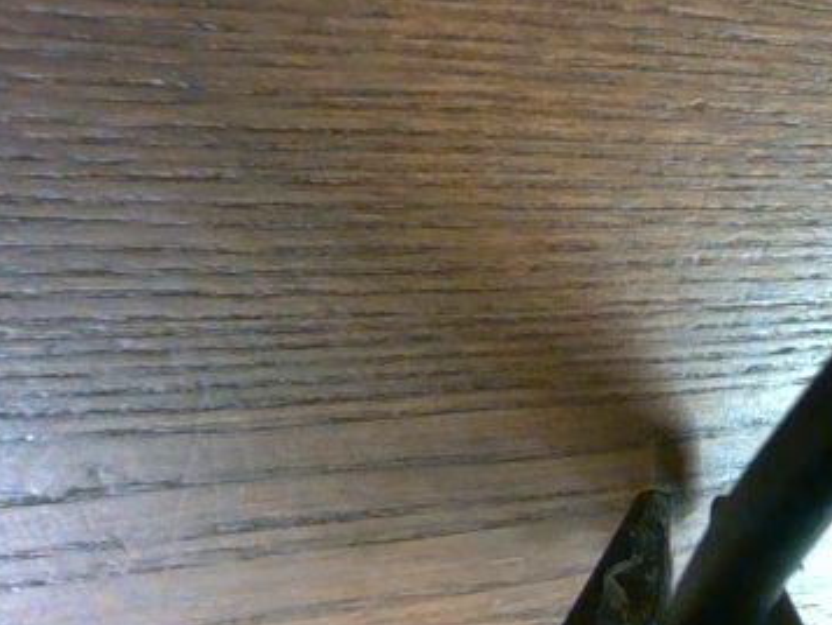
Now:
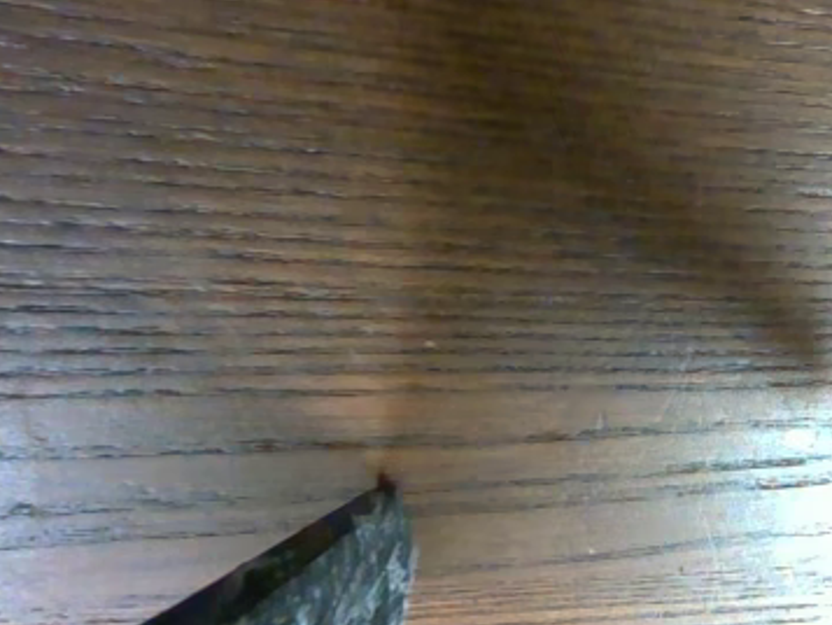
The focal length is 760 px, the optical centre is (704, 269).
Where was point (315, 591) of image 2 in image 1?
on the gripper
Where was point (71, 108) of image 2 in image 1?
out of view
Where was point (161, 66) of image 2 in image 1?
out of view
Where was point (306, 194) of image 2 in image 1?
out of view
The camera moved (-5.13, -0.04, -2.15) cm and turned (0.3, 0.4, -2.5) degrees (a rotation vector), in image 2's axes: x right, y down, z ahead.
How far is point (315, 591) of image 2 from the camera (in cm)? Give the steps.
Same point in image 1: it moves with the camera, so can't triangulate
Depth by eye ≈ 7.2 cm
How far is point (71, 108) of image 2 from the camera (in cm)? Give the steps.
Same point in image 1: out of view, so can't triangulate
Depth by eye ≈ 7.3 cm
